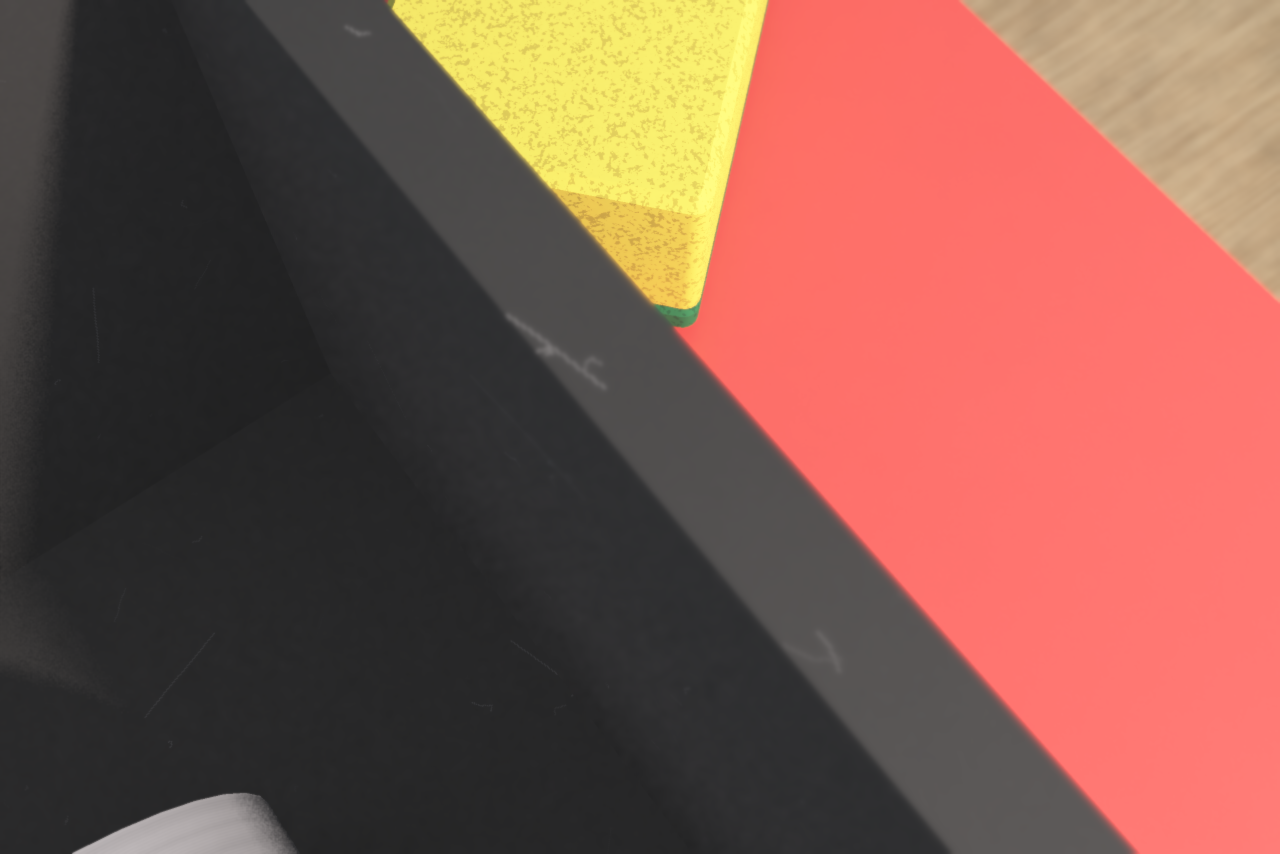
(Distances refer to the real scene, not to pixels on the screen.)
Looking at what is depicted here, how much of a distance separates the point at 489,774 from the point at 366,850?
0.070 ft

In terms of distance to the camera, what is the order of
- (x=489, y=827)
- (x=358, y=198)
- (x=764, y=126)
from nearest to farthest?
1. (x=358, y=198)
2. (x=489, y=827)
3. (x=764, y=126)

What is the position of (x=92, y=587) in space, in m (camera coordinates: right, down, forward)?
(-0.090, 0.026, 0.212)

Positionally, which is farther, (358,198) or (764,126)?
(764,126)

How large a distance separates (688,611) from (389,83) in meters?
0.05

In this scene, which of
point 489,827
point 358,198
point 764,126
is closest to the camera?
point 358,198

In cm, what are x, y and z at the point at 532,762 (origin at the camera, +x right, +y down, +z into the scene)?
(-1.7, 5.3, 20.2)

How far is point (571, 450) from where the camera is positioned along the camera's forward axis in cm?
11.0

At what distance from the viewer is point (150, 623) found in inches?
8.27

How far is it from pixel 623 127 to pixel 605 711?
0.09 metres

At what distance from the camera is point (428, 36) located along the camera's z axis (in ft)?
0.71

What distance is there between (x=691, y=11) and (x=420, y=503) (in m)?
0.10

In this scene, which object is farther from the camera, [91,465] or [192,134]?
[91,465]

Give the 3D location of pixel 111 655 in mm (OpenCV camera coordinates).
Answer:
(-85, 37, 208)

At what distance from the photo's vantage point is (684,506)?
9.5 centimetres

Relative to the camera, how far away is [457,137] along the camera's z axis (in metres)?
0.11

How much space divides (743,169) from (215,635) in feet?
0.43

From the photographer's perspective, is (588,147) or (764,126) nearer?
(588,147)

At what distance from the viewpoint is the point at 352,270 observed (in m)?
0.15

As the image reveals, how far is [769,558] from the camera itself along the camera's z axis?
0.09m

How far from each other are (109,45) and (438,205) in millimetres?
63

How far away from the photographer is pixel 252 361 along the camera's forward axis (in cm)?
21.1

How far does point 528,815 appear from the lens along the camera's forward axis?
0.20m
